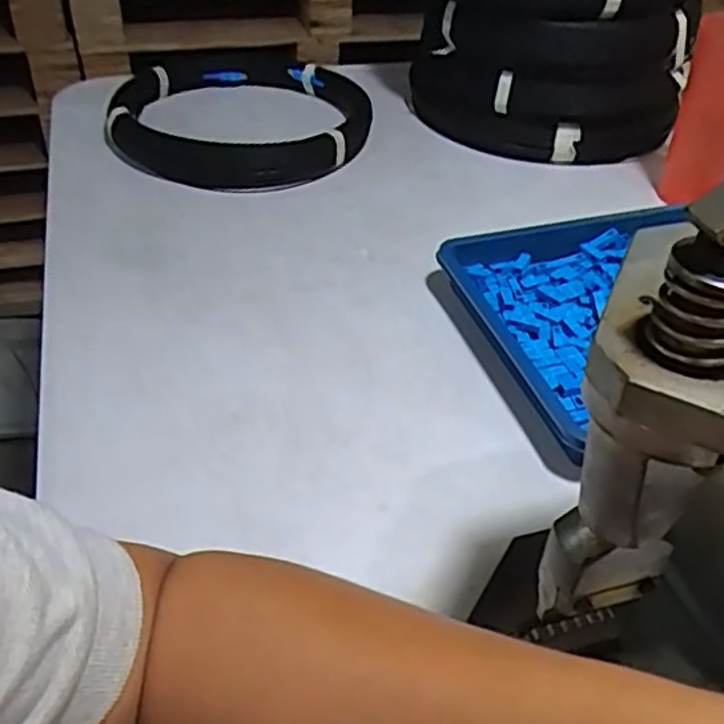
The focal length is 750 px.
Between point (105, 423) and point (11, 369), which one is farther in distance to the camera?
point (11, 369)

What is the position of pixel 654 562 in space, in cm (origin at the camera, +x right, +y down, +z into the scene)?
(11.7, 8.1, 30.1)

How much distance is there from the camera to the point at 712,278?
212 millimetres

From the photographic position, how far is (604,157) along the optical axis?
2.641 ft

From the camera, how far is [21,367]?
4.661 feet

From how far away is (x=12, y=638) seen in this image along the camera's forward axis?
23.4 cm

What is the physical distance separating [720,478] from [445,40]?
0.546 m

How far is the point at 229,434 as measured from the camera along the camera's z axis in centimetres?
48.9

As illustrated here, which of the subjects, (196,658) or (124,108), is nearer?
(196,658)

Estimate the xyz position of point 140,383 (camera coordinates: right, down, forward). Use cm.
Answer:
(-15.2, 1.5, 51.4)

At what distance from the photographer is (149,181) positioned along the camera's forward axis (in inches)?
29.12

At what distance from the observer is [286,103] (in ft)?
2.962

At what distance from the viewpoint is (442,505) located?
18.44 inches

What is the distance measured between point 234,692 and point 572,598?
0.454 feet

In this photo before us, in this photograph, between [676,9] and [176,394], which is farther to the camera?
[676,9]

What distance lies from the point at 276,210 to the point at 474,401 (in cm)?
28.1

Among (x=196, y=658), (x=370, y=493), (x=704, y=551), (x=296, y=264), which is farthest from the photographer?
(x=296, y=264)

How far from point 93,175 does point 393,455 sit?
434mm

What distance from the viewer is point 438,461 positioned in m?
0.492

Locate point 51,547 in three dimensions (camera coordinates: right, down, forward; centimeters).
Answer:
(-10.9, 6.5, 26.2)

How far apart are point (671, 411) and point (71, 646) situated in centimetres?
20.7

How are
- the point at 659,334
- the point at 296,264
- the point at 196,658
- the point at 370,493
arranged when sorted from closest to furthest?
the point at 659,334, the point at 196,658, the point at 370,493, the point at 296,264

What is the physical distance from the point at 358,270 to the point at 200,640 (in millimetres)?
412
